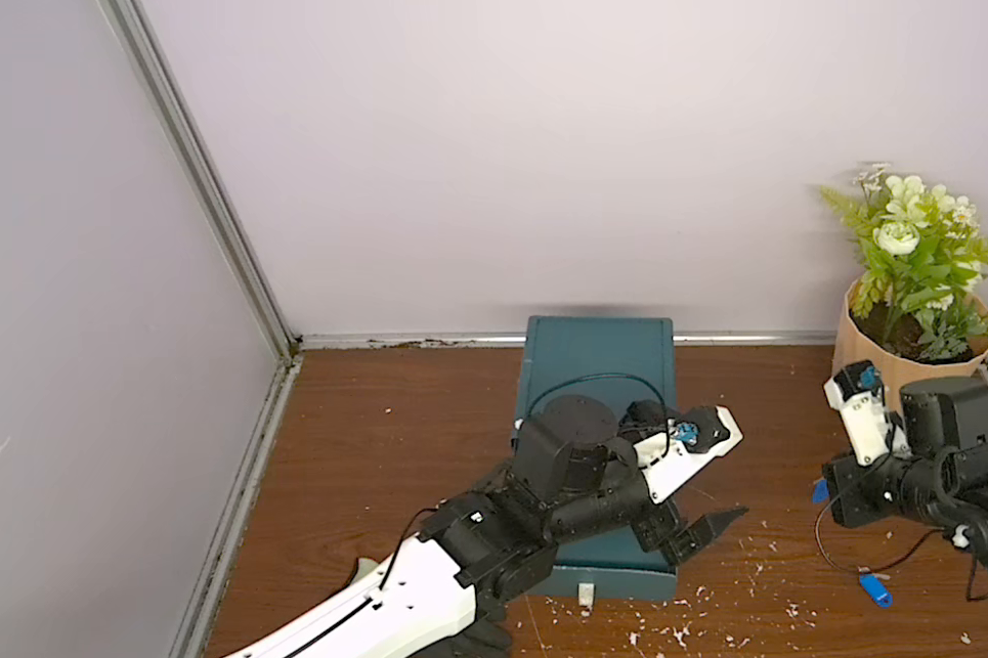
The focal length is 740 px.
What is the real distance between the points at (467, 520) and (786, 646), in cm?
53.1
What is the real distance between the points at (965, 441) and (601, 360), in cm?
44.8
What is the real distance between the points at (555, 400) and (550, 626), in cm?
45.6
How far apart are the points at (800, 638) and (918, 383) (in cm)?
42.7
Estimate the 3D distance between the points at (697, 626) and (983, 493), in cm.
47.0
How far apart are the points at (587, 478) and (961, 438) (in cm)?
28.3
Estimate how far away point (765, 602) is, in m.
0.946
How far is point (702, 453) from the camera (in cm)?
59.6
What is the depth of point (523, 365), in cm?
90.4
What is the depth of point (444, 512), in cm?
54.9
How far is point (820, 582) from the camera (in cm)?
96.0
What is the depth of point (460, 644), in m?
0.887
